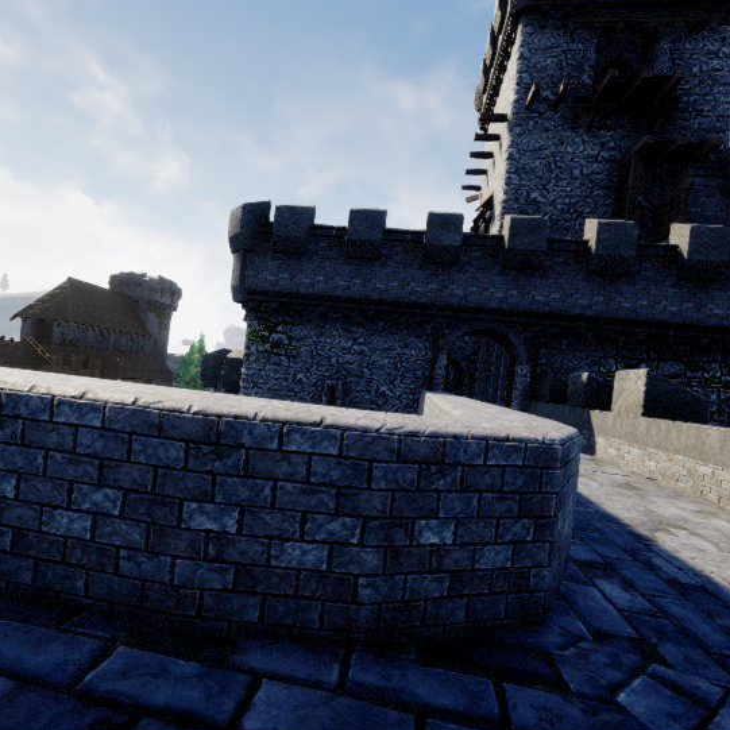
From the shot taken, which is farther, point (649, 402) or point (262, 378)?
point (262, 378)

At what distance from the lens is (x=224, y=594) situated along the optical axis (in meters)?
1.90

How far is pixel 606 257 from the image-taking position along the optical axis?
52.4ft

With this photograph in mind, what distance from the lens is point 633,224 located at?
52.2 feet

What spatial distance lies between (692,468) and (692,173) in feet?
57.2

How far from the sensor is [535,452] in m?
2.30

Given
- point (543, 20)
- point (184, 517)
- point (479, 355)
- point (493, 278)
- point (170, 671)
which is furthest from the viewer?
point (479, 355)

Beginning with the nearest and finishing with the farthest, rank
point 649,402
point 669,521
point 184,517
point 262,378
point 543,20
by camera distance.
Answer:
point 184,517
point 669,521
point 649,402
point 262,378
point 543,20

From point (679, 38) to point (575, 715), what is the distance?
2923cm

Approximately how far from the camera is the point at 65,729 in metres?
1.33

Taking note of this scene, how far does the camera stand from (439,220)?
1659cm

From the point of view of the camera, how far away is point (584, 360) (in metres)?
16.8

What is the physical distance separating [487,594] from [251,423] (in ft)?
4.85

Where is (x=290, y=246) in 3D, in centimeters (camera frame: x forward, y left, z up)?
(1729, 302, 473)

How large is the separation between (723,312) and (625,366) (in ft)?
11.7

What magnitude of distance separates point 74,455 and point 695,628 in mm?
3473

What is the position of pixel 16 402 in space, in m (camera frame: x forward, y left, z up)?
(2.00, 1.69, -0.18)

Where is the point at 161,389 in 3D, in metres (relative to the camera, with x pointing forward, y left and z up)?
(2.64, 1.29, -0.15)

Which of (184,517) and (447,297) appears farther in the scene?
(447,297)

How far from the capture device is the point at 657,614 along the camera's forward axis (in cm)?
264

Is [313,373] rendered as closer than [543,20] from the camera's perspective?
Yes

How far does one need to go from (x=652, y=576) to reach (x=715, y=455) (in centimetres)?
434

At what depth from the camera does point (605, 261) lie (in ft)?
52.6
